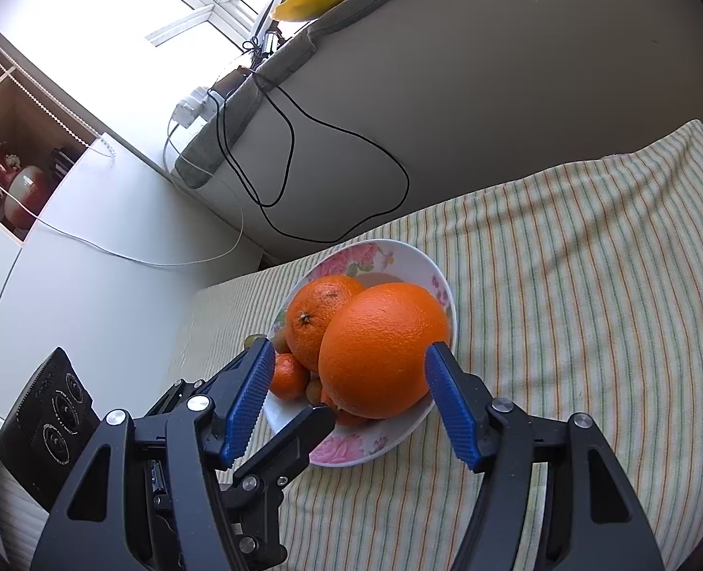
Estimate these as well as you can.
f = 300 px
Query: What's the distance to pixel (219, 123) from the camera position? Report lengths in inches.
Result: ~15.7 inches
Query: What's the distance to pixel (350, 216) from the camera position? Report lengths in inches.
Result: ~22.1 inches
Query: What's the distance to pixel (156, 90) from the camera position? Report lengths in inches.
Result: ~19.6 inches
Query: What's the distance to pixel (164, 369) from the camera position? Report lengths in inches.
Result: ~19.3 inches
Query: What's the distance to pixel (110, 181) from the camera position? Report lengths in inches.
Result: ~17.0 inches
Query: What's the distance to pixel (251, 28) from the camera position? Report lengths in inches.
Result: ~29.8 inches
